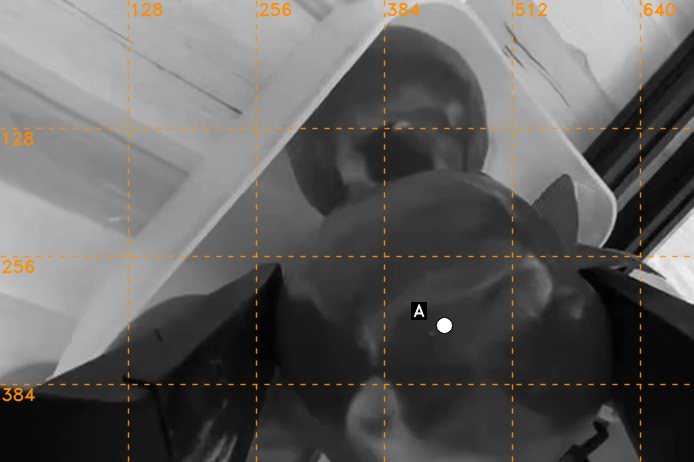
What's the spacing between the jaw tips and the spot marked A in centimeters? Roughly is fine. 3 cm.
